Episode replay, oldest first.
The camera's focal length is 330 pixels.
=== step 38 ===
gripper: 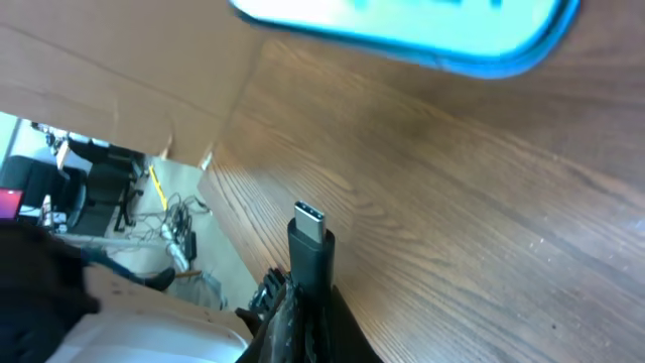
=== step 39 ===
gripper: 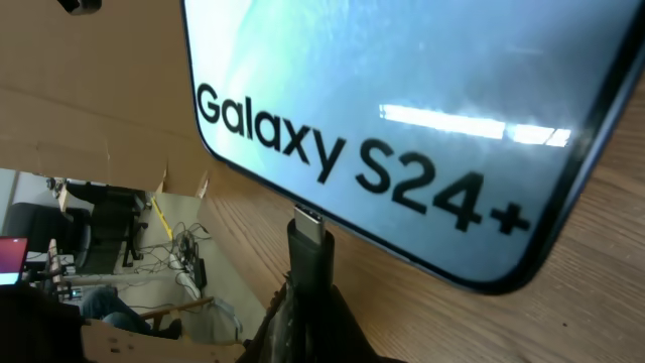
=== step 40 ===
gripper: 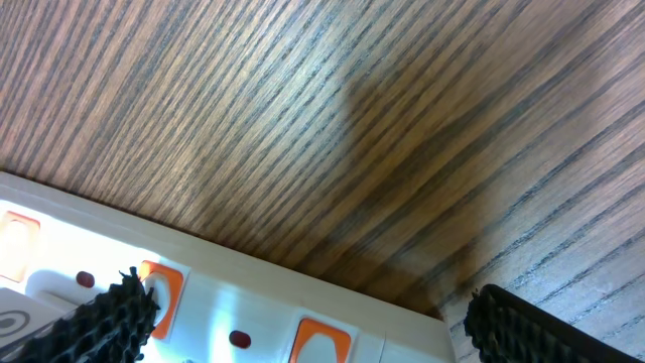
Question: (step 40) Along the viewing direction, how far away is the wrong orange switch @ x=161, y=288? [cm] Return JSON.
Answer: {"result_cm": 10.0}

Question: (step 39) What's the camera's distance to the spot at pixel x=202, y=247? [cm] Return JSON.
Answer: {"result_cm": 254.2}

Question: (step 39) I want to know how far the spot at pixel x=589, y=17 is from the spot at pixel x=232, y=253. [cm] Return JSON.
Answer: {"result_cm": 75.1}

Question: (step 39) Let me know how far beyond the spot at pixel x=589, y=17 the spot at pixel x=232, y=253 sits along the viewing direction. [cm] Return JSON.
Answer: {"result_cm": 69.6}

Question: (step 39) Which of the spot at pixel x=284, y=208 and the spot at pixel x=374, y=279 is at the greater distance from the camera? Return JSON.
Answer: {"result": "spot at pixel x=284, y=208"}

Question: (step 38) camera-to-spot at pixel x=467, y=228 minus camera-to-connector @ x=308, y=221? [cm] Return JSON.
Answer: {"result_cm": 30.3}

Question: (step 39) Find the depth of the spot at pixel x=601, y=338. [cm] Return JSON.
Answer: {"result_cm": 28.9}

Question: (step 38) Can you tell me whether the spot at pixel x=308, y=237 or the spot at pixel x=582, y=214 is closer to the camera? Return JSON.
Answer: {"result": "spot at pixel x=308, y=237"}

